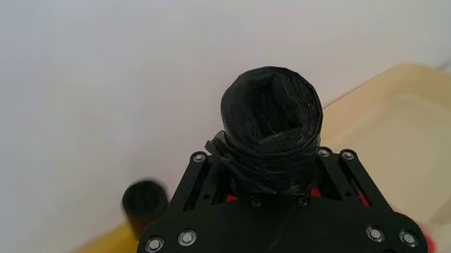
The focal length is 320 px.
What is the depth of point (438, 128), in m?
0.651
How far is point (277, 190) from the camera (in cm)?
13.9
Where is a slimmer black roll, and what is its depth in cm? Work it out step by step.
Position in the image: (267, 145)
Opposite edges: (224, 126), (319, 139)
Size in the image = √((319 − 224)² + (139 − 126)²) = 96 px
Physical size ≈ 4.1 cm
Depth = focal length × physical size ÷ size in the image = 320 × 4.1 ÷ 96 = 13.7 cm
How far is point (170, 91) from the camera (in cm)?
34.0
